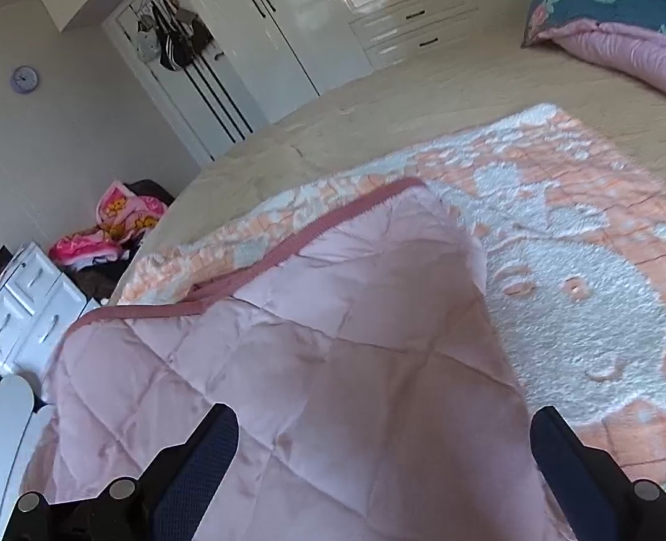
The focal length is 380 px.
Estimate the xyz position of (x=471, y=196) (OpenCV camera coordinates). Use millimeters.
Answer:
(154, -86, 404)

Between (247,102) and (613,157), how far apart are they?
2.99m

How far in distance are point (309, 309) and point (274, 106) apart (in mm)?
2482

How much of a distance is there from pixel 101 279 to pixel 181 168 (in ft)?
5.91

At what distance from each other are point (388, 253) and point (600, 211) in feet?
0.75

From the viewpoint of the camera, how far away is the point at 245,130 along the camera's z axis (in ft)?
9.95

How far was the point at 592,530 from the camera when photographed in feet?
0.17

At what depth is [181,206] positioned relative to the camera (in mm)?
1240

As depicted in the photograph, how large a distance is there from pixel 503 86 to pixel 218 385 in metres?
0.76

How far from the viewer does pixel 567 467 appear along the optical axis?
70 mm

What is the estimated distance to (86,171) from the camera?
81.12 inches

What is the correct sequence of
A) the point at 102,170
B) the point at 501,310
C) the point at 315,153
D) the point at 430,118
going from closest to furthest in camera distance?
the point at 501,310
the point at 430,118
the point at 315,153
the point at 102,170

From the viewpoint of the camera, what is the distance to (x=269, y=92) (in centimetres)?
233.8

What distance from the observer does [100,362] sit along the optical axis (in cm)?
25.7

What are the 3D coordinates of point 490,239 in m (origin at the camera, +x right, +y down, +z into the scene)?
(0.149, -0.032, 0.341)

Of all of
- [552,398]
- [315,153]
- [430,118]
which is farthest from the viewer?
[315,153]

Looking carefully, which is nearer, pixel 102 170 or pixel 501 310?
pixel 501 310

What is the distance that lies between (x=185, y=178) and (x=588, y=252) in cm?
326.9

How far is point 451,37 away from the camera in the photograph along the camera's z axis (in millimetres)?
1980

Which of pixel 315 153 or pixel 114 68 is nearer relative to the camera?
pixel 315 153

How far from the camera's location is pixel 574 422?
0.593 ft

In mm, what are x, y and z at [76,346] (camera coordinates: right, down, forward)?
(-222, 57, 265)

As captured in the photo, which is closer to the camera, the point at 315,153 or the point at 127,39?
the point at 315,153
